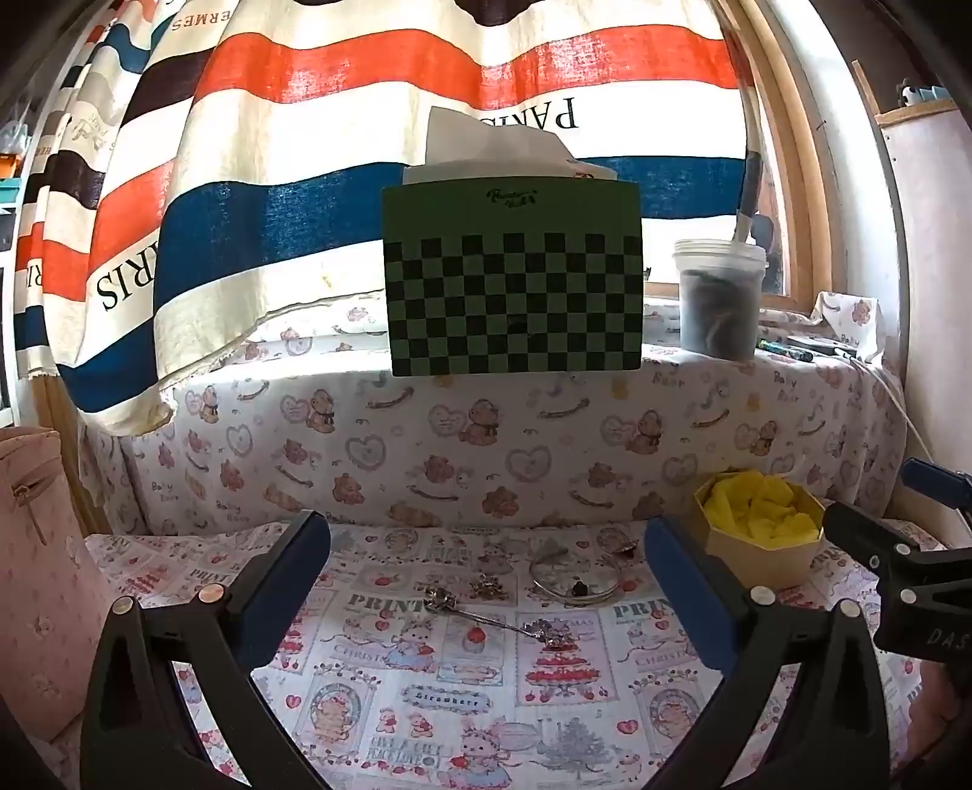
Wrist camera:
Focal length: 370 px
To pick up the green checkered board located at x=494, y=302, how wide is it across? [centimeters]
9.1 cm.

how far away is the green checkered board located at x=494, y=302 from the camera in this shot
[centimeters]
23.2 cm.

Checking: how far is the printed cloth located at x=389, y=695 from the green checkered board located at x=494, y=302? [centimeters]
23.9 cm.

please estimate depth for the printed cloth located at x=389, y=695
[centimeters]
14.6 cm.

